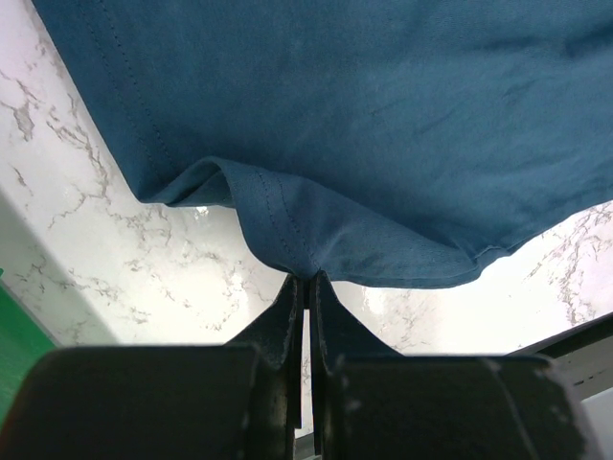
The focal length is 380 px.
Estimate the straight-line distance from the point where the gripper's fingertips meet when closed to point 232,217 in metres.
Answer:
0.05

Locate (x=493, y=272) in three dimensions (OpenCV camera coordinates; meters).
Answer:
(0.121, 0.027, 0.248)

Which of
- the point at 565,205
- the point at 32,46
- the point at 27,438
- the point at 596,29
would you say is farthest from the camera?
the point at 565,205

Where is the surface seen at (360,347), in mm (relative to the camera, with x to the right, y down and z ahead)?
(10, 25, 79)

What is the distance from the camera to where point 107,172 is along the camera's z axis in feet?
0.47

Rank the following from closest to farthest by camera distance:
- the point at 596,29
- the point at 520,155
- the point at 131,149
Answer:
the point at 131,149 → the point at 596,29 → the point at 520,155

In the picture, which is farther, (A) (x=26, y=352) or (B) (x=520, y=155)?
(B) (x=520, y=155)

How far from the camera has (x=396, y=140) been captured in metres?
0.18

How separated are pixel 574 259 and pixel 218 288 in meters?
0.25

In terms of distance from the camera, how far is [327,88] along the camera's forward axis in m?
0.15

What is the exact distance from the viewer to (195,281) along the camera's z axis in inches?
7.19

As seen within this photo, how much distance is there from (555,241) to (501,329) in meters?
0.08

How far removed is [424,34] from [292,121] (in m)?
0.06

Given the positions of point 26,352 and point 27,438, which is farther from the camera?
point 26,352

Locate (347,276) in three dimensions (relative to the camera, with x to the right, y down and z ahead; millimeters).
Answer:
(17, 22, 185)

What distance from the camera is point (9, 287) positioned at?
0.512ft

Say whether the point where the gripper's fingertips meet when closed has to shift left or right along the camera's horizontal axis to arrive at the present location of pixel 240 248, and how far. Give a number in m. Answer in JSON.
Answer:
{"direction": "left", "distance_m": 0.032}

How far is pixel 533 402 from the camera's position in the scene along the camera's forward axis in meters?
0.03

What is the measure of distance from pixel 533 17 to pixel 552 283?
194mm

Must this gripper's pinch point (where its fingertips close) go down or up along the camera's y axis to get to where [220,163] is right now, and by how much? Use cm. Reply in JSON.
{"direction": "up", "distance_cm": 4.5}

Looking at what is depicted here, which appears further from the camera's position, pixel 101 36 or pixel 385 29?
pixel 385 29

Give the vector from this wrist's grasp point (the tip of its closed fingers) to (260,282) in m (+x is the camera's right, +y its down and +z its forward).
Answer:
(-0.025, 0.008, 0.046)

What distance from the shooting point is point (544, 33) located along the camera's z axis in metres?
0.17

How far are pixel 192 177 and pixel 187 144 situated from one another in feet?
0.04

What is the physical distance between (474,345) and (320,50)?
0.831 feet

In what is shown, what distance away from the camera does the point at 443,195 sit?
0.672 ft

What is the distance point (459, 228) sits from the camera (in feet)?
0.72
